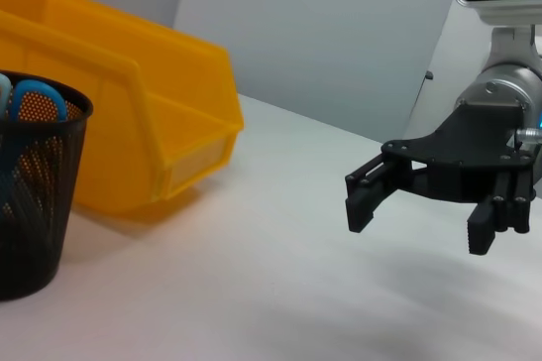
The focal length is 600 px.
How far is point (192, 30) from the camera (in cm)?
91.3
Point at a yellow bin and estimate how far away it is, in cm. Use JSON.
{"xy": [148, 124], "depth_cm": 40.3}
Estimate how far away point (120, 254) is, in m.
0.402
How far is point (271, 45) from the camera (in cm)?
92.2
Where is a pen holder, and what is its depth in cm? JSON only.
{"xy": [38, 183], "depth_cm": 32.1}
